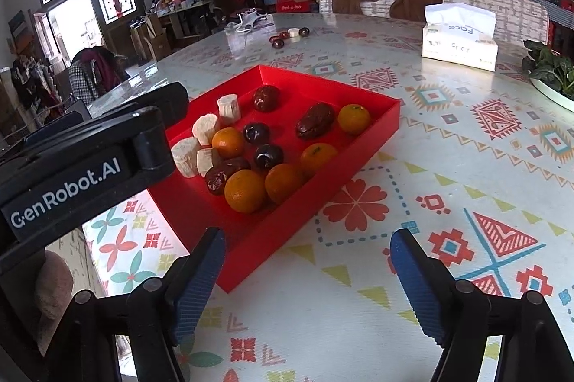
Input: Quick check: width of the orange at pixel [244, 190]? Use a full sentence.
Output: The orange at pixel [244, 190] is roughly 33 mm across.
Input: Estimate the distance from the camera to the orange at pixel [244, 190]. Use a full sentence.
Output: The z-distance from the camera to the orange at pixel [244, 190] is 201 mm.
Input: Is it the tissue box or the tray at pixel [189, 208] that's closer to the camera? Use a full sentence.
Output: In this photo, of the tissue box and the tray at pixel [189, 208], the one closer to the camera is the tray.
